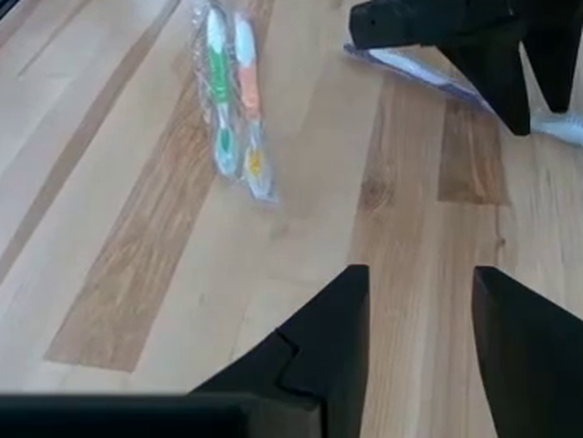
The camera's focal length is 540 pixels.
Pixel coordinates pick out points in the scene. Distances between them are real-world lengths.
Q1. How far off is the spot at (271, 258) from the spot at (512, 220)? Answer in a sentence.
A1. The real-world distance between the spot at (512, 220) and the spot at (271, 258) is approximately 128 millimetres.

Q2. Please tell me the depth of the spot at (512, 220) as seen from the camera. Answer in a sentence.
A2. The photo places the spot at (512, 220) at a depth of 270 millimetres.

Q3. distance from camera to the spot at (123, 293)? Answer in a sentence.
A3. The distance from the camera to the spot at (123, 293) is 285 millimetres.

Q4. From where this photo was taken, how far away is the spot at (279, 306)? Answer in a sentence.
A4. The distance between the lens and the spot at (279, 306) is 265 millimetres.

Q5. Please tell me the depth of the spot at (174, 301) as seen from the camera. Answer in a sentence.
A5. Along the camera's viewing axis, the spot at (174, 301) is 277 millimetres out.

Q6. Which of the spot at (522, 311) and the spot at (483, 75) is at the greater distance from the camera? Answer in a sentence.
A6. Of the spot at (522, 311) and the spot at (483, 75), the one sitting further away is the spot at (483, 75).

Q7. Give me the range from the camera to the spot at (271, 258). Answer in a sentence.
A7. The distance from the camera to the spot at (271, 258) comes out to 282 millimetres.

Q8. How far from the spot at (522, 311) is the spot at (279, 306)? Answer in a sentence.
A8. Between the spot at (279, 306) and the spot at (522, 311), the distance is 195 millimetres.

